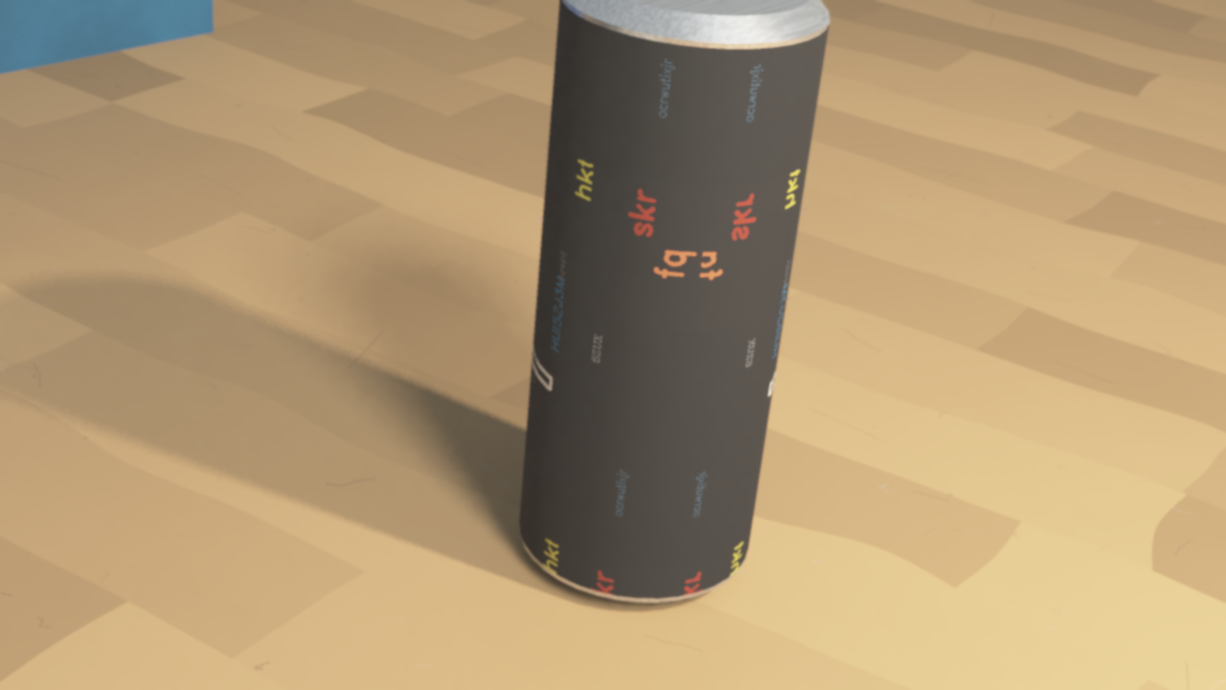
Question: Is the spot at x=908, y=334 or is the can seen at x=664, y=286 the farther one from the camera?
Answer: Of the two, the spot at x=908, y=334 and the can seen at x=664, y=286, the farther is the spot at x=908, y=334.

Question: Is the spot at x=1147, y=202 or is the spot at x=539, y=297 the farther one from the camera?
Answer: Of the two, the spot at x=1147, y=202 and the spot at x=539, y=297, the farther is the spot at x=1147, y=202.

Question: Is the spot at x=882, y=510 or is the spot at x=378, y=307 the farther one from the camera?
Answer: Of the two, the spot at x=882, y=510 and the spot at x=378, y=307, the farther is the spot at x=378, y=307.

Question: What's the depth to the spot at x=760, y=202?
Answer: Looking through the camera, the spot at x=760, y=202 is about 33.0 cm away.

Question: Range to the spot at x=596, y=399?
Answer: Relative to the camera, the spot at x=596, y=399 sits at a depth of 34.8 cm.

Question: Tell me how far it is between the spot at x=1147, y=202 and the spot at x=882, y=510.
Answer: The actual distance between the spot at x=1147, y=202 and the spot at x=882, y=510 is close to 25.6 cm.

